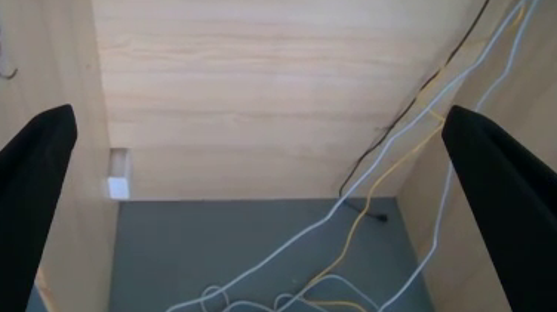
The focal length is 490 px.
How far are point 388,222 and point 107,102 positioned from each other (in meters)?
0.740

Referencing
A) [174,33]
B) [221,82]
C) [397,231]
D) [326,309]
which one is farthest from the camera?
[397,231]

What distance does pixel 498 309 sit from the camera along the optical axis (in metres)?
0.983

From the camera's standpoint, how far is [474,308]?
1.038 metres

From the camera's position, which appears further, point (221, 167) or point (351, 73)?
point (221, 167)

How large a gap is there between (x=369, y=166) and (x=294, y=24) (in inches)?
18.21

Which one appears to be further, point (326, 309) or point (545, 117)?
point (326, 309)

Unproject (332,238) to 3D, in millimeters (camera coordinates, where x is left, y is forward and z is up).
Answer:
(-127, 1214, -199)

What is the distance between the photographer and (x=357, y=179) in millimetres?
1235

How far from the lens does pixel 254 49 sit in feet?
2.924

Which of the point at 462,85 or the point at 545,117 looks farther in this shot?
the point at 462,85

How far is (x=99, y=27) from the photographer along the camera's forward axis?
79.6cm

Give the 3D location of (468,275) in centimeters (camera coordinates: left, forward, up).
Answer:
(-38.0, 105.6, -24.2)

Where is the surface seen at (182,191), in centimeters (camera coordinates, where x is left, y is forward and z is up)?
(22.8, 117.6, -8.7)

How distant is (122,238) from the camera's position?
1109mm

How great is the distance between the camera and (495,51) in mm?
943

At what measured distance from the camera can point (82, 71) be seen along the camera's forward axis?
0.663 metres

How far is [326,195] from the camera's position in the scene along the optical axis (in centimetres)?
128.1

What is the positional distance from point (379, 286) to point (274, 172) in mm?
350

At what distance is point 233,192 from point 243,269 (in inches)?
7.44

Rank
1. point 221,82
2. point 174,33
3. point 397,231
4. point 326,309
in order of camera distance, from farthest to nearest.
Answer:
point 397,231 → point 326,309 → point 221,82 → point 174,33

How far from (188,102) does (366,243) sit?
1.840ft

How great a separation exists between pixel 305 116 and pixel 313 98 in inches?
1.97
